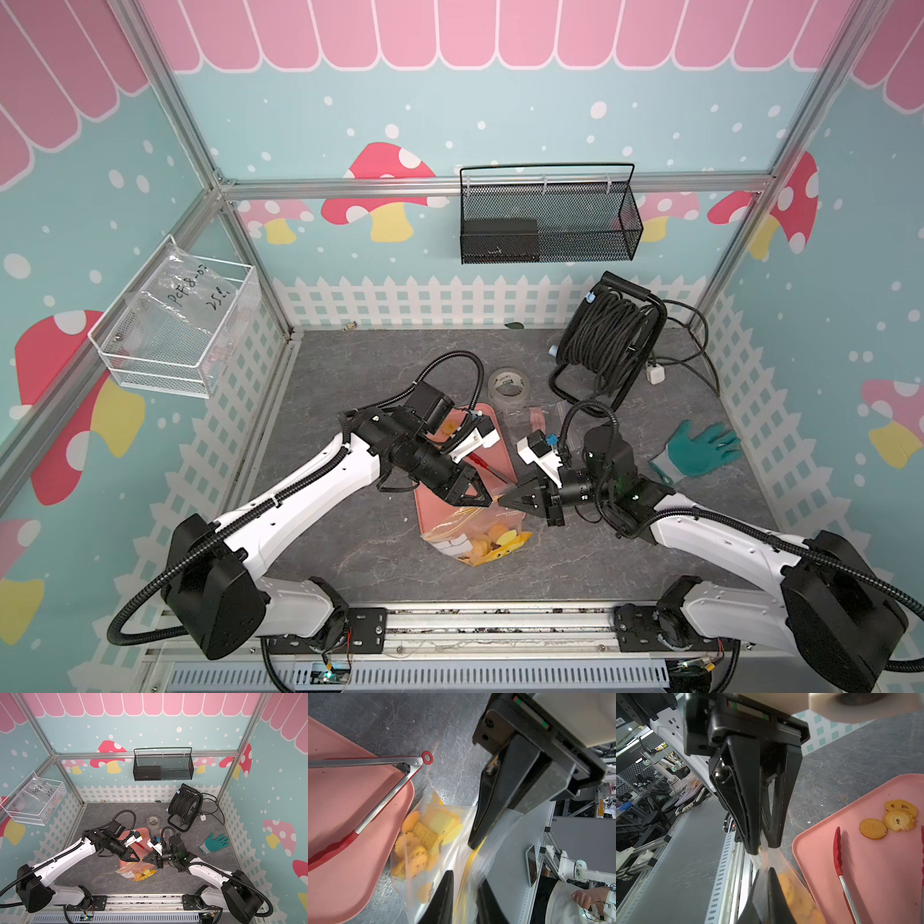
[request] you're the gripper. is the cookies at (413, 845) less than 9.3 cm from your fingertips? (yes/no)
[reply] no
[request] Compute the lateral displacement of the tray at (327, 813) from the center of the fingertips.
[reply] 18.2 cm to the left
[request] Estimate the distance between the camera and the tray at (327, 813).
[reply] 17.2 cm
